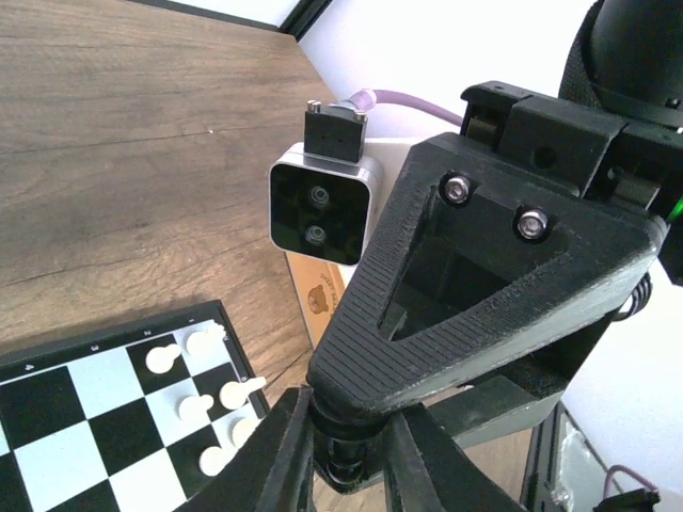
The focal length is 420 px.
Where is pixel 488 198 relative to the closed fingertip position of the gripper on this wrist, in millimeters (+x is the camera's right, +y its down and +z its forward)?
(36, -50, 12)

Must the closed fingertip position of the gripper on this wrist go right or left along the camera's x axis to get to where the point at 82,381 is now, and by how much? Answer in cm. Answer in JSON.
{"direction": "left", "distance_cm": 14.4}

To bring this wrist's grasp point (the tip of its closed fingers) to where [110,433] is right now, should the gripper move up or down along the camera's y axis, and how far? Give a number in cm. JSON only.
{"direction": "down", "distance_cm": 5.9}

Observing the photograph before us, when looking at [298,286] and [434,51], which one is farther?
[434,51]

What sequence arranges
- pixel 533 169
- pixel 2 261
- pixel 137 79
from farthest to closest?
pixel 137 79, pixel 2 261, pixel 533 169

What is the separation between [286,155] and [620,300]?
0.125 meters

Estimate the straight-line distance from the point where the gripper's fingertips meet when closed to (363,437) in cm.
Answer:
1.1

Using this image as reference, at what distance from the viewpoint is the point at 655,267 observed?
590 millimetres

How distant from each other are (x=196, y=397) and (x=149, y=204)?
16.1 centimetres

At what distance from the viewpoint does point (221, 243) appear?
36.3 cm

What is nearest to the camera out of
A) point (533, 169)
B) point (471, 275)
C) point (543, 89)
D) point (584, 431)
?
point (533, 169)

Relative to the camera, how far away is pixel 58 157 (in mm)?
295

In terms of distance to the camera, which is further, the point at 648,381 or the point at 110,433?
the point at 648,381

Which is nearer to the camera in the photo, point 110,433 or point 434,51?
point 110,433

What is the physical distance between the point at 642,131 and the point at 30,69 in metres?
0.395

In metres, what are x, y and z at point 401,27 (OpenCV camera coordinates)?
(0.087, -0.363, 0.648)

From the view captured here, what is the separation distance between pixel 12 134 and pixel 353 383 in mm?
324

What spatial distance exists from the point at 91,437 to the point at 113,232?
144 millimetres

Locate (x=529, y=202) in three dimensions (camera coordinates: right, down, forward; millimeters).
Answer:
(46, -14, 103)

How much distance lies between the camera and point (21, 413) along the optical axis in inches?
7.92

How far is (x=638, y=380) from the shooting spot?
64.9 cm

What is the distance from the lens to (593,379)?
2.232 feet

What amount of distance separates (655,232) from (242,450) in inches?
3.97

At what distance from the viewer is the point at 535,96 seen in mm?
121

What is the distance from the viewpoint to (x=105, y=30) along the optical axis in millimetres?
389

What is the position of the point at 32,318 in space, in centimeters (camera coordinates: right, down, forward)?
(-18.0, 3.4, 23.8)

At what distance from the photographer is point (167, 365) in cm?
25.8
